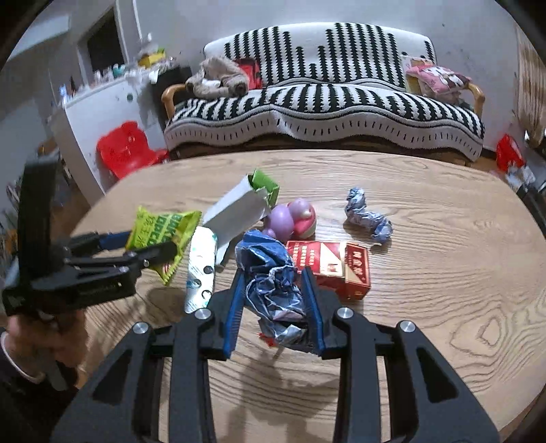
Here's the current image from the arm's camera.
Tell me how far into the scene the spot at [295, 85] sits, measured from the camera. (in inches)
40.5
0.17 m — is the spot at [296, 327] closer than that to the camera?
Yes.
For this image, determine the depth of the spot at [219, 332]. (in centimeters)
7.1
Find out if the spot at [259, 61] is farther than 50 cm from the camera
Yes.
